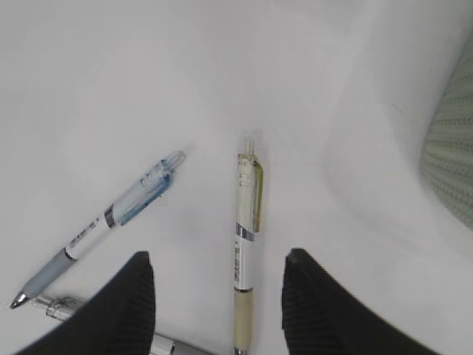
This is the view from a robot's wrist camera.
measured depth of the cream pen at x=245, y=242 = 24.3 centimetres
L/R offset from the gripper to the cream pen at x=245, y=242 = right: 1.9 centimetres
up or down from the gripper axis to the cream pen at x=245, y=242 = down
